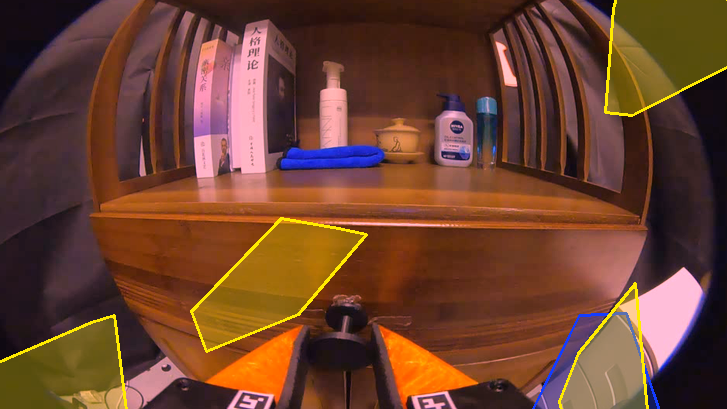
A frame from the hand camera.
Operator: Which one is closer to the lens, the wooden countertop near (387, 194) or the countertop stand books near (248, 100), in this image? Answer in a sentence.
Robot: For the wooden countertop near (387, 194) versus the countertop stand books near (248, 100), closer to the camera is the wooden countertop.
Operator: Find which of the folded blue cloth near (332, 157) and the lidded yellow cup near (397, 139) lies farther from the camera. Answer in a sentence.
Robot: Of the two, the folded blue cloth near (332, 157) and the lidded yellow cup near (397, 139), the farther is the lidded yellow cup.
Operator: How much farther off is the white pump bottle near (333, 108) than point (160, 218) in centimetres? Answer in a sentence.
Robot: The range offset of the white pump bottle near (333, 108) beyond point (160, 218) is 21.5 cm.
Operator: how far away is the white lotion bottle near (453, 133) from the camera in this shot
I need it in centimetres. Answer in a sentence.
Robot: The camera is separated from the white lotion bottle near (453, 133) by 37.3 cm.
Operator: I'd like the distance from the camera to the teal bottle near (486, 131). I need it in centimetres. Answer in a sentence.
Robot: The distance from the camera to the teal bottle near (486, 131) comes out to 37.4 cm.
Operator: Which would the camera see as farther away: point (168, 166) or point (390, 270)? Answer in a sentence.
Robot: Comparing point (168, 166) with point (390, 270), the object at greater depth is point (168, 166).
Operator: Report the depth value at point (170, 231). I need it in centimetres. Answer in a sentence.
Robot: In this image, the depth of point (170, 231) is roughly 14.4 cm.
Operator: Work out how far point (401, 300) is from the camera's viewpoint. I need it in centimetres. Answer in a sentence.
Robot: In camera coordinates, point (401, 300) has a depth of 14.7 cm.
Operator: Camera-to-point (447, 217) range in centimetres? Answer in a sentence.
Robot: The distance from the camera to point (447, 217) is 13.9 cm.
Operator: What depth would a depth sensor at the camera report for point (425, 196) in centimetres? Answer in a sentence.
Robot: Relative to the camera, point (425, 196) sits at a depth of 16.5 cm.
